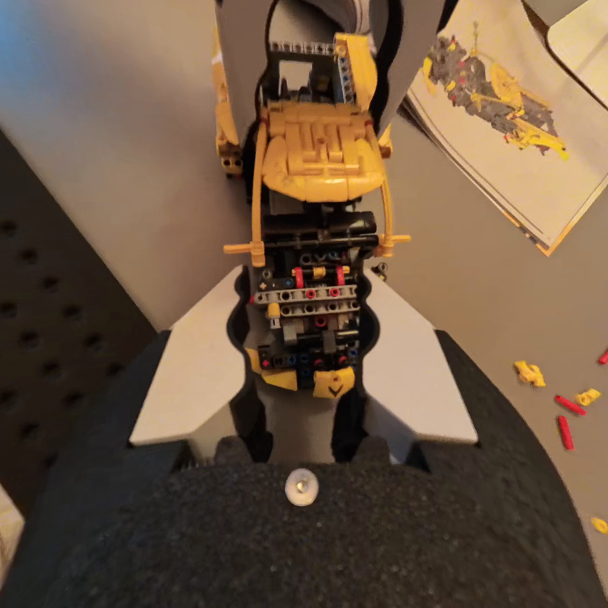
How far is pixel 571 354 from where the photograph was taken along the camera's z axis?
227mm

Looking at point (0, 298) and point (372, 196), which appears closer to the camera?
point (0, 298)

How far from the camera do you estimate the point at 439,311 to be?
218 mm

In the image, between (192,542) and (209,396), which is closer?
(192,542)

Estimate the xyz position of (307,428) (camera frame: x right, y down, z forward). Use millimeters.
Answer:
(3, 83, 188)

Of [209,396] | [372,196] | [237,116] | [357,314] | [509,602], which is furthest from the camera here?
[372,196]

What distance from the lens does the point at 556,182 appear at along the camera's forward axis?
0.259 m

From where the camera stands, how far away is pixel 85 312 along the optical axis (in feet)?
0.535

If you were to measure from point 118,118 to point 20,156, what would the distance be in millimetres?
69

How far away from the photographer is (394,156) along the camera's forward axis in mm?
239

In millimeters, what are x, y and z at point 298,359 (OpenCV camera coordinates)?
(-3, 34, 173)

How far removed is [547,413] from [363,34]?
0.358m

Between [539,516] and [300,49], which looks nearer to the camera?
[539,516]

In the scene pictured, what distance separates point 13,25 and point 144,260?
21.4 cm

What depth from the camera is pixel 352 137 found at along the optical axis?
0.156 metres

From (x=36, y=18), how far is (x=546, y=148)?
0.457 meters

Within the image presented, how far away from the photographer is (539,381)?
0.692 ft

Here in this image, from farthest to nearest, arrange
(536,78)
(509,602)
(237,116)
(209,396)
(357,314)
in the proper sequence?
(536,78) > (357,314) > (237,116) > (209,396) > (509,602)

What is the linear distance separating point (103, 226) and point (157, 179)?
50 mm

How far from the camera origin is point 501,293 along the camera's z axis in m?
0.229

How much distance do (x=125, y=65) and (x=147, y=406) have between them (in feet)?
0.921

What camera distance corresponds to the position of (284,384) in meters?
0.177

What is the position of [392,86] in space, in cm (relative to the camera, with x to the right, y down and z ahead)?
(4.7, -11.7, 14.4)
